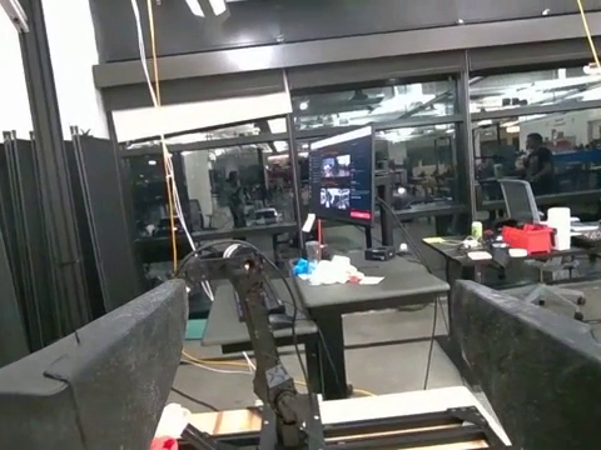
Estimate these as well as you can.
(1) Give me the range from the camera to pixel (114,98). I need it in metres. Answer in JSON.
Solution: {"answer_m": 3.49}
(2) How far into the scene is pixel (244,390), counting from the camera in metres? Answer in JSON.
Solution: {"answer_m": 2.45}
(3) Say which is more distant from the camera: pixel (348,291) or pixel (228,204). Answer in JSON.
Solution: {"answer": "pixel (228,204)"}
(4) camera-to-pixel (145,226) minus camera-to-pixel (549,415) in metres? Answer in JSON.
Solution: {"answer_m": 3.50}
(5) Tell me how far it is between pixel (244,390) and pixel (228,204). I need it in metres. Answer in JSON.
Solution: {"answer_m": 1.69}
(6) How much distance separates the camera from pixel (457,201) in metres? Answer in JSON.
Solution: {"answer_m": 3.65}
(7) Based on this photo, what's the distance between pixel (114,98) and pixel (549,415) in metres? Answer in JSON.
Solution: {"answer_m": 3.97}
(8) How far is it from pixel (348,291) over to pixel (457,201) in metres? Answer in JSON.
Solution: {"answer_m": 2.67}
